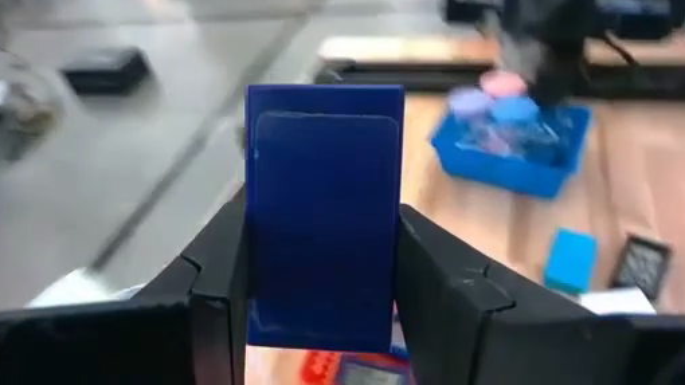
If I exchange the positions of the small blue block @ (570, 256) and the dark-blue rectangular block @ (323, 129), which way does the dark-blue rectangular block @ (323, 129) travel in this photo, right or left? right
If you spun the picture half a turn, which of the dark-blue rectangular block @ (323, 129) or the small blue block @ (570, 256) would sit higher in the frame? the small blue block
Moving a pointer leftward across the image, is the dark-blue rectangular block @ (323, 129) reached after the small blue block @ (570, 256)? yes
